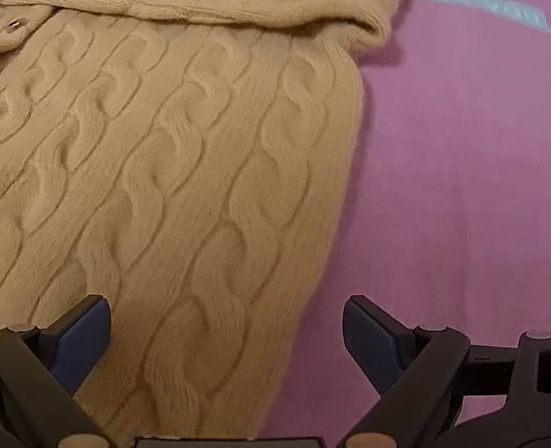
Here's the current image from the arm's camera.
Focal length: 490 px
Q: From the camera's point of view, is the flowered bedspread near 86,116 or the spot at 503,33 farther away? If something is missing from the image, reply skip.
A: skip
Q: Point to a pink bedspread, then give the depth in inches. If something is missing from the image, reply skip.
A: 544,153, 10 inches
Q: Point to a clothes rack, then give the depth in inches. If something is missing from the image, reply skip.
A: skip
